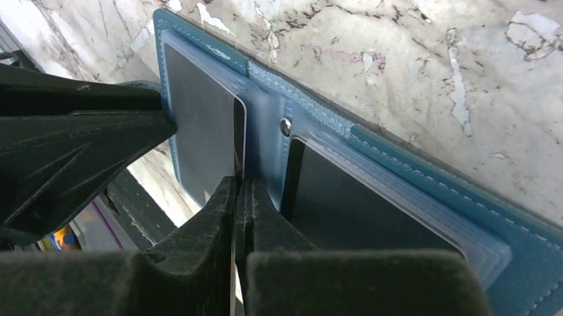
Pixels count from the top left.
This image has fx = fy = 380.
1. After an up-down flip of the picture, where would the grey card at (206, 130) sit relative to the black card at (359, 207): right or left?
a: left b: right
a
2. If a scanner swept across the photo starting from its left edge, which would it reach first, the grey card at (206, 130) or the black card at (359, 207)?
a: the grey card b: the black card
a
